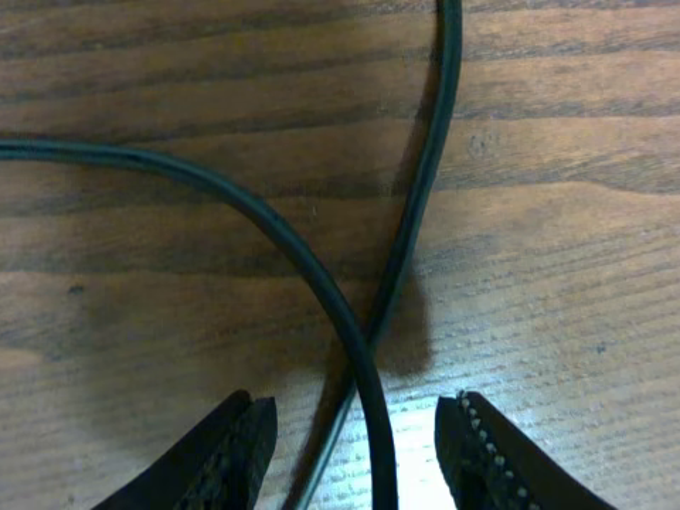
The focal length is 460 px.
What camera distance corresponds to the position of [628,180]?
107mm

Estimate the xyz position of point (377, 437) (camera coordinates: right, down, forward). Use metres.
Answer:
(0.009, 0.042, 0.105)

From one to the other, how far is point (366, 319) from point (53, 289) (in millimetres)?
69

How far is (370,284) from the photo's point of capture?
10.6 cm

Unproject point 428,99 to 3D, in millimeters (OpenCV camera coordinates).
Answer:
(20, -34, 101)

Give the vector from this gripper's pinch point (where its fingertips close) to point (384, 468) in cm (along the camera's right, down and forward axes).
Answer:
(0.8, 1.5, 1.0)

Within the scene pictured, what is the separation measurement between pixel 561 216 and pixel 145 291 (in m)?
0.097

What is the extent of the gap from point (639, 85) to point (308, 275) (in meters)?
0.089

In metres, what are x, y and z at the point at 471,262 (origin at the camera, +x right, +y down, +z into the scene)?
(0.031, 0.002, 0.107)

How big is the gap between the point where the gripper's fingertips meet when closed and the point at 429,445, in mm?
29

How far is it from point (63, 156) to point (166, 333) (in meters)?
0.043

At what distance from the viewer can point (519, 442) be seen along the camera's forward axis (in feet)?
0.229

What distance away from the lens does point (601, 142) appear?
0.105 metres

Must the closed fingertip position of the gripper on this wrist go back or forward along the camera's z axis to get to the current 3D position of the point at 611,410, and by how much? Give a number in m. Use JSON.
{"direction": "forward", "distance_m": 0.019}

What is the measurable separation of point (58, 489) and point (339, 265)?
3.26 inches

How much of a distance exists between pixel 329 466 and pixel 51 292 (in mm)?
74

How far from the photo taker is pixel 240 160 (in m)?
0.101

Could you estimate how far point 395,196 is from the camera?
0.104 m

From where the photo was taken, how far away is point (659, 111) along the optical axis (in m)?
0.105

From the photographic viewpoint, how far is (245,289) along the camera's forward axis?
10.4 centimetres

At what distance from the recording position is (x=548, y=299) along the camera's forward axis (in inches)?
4.29

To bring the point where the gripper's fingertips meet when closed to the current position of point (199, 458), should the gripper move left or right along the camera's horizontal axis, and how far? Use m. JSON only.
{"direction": "left", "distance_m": 0.023}
